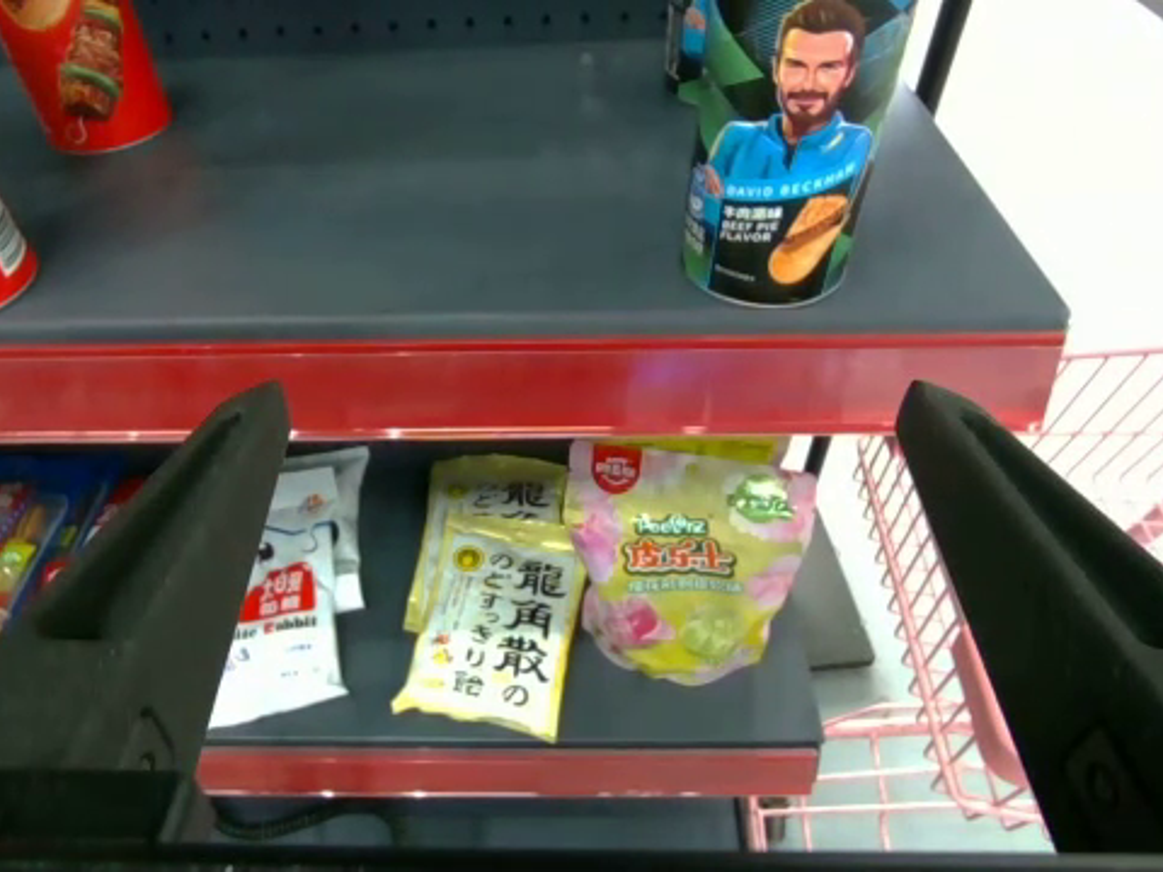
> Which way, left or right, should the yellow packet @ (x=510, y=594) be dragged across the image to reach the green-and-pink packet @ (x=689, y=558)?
Right
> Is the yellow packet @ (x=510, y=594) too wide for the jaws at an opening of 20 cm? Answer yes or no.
No
